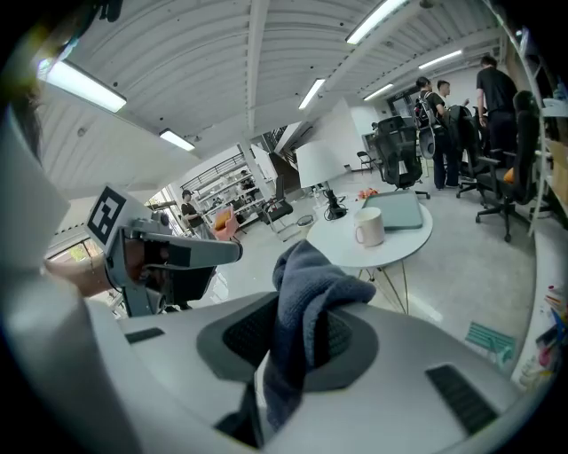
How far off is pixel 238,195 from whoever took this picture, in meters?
approximately 3.766m
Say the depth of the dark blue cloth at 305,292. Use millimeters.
approximately 81mm
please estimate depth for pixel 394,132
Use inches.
approximately 41.1in
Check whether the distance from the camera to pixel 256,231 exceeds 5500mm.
nope
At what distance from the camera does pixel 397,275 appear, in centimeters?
approximately 83.2cm
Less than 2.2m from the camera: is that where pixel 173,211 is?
nope
